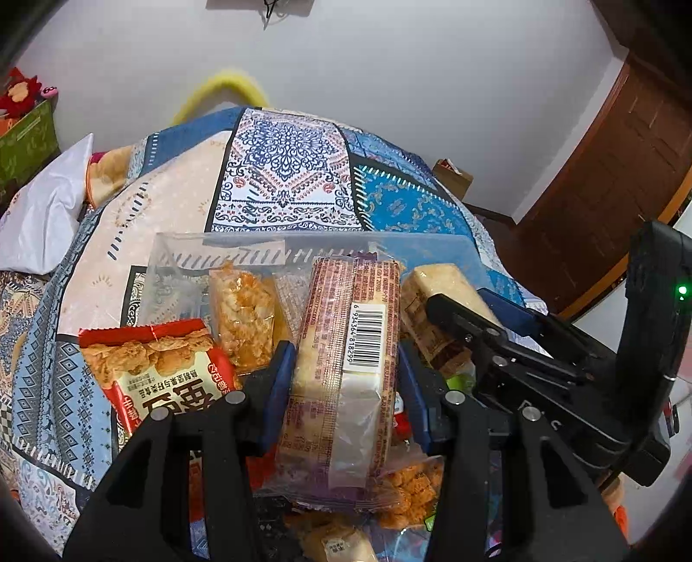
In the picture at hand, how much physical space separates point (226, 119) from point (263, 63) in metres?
0.773

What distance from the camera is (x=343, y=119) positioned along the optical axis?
1067 millimetres

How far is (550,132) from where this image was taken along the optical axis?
46.63 inches

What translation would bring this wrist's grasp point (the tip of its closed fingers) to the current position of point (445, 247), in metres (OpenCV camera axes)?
(0.088, -0.063, 0.093)

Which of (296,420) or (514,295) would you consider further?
(514,295)

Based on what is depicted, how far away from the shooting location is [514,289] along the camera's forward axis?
0.357 m

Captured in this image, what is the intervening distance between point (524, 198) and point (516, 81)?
1.040 metres

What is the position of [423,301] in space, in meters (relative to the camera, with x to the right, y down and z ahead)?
(0.048, 0.014, 0.161)

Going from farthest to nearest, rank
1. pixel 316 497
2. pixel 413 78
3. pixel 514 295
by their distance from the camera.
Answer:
pixel 413 78
pixel 514 295
pixel 316 497

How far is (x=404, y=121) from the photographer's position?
1.120 meters

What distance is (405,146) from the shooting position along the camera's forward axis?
4.094 ft

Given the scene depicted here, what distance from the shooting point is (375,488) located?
0.078 metres

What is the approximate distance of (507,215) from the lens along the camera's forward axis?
1.855 metres

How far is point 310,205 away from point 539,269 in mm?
1986

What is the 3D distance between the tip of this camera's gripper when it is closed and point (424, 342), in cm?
5.9

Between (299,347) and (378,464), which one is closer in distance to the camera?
(378,464)

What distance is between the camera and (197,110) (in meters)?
0.840

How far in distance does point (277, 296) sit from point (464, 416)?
0.418 feet

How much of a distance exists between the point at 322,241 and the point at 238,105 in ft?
3.412

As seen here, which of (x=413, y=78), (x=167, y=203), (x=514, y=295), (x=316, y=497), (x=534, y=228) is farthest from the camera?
(x=534, y=228)

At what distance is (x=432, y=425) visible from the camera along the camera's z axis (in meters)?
0.067

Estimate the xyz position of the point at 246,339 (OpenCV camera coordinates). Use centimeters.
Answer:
(-5.5, 3.3, 13.6)

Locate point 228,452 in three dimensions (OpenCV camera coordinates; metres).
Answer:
(-0.030, 0.044, 0.052)

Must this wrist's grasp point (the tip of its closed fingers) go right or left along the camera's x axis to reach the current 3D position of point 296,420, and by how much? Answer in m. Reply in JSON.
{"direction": "left", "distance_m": 0.019}

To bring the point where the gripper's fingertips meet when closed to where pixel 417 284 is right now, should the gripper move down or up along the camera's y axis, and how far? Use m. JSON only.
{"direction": "up", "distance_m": 0.032}

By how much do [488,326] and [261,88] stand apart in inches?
46.75

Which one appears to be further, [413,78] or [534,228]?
[534,228]
